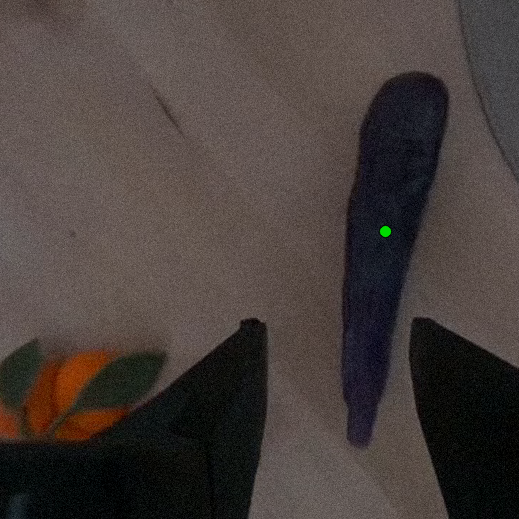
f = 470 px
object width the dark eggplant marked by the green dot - 1in
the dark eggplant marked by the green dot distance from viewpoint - 8in
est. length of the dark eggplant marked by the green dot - 6in
